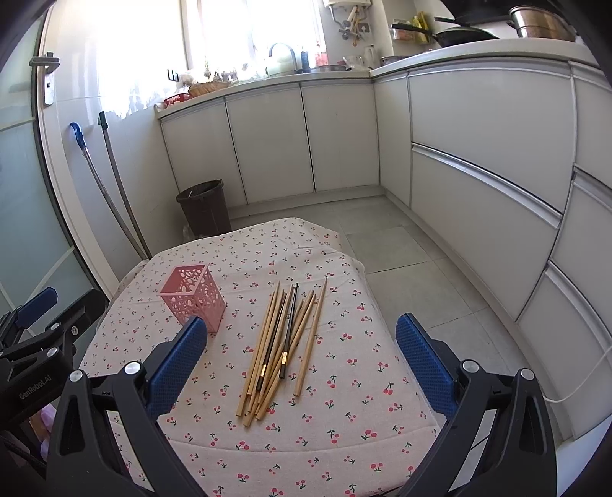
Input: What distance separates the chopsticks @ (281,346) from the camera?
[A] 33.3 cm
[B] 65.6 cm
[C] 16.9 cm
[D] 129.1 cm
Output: A
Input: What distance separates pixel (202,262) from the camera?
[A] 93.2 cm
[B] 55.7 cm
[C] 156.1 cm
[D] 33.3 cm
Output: B
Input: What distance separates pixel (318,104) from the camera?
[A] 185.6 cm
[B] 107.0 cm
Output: B
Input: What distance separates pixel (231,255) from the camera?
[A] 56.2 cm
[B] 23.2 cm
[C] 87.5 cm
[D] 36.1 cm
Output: A
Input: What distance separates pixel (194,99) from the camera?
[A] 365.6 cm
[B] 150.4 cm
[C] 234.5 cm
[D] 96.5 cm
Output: D
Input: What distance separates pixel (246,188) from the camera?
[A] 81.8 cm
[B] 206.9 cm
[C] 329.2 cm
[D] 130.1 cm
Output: D
